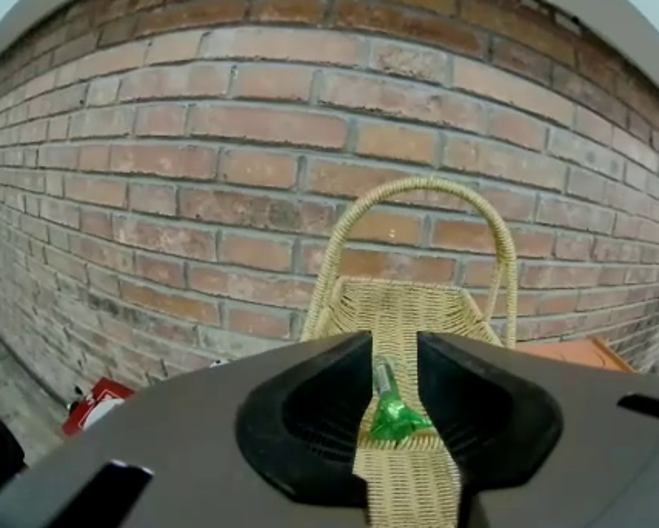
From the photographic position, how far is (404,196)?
289mm

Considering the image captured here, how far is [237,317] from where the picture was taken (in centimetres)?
39.1

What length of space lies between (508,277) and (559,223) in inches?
11.73

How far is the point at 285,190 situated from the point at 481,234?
29.0cm

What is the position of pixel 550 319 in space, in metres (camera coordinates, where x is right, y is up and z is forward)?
(0.426, -0.135, 0.332)

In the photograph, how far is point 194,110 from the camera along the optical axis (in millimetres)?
285

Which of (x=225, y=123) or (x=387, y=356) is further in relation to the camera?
(x=225, y=123)

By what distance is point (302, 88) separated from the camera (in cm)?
25.7

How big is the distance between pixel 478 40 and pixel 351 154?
0.852 ft

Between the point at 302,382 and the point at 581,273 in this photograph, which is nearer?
the point at 302,382

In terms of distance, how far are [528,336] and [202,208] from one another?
0.616 metres

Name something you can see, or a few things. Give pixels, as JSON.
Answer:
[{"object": "green packet", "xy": [393, 414]}, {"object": "woven shelf", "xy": [405, 485]}]

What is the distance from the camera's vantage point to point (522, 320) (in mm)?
338

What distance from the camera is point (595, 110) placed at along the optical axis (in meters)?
0.175

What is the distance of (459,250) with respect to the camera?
1.001 feet

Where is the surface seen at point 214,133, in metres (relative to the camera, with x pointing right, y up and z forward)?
(-0.170, 0.173, 0.293)

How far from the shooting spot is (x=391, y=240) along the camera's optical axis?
31.3 cm

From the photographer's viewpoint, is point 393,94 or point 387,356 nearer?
point 387,356
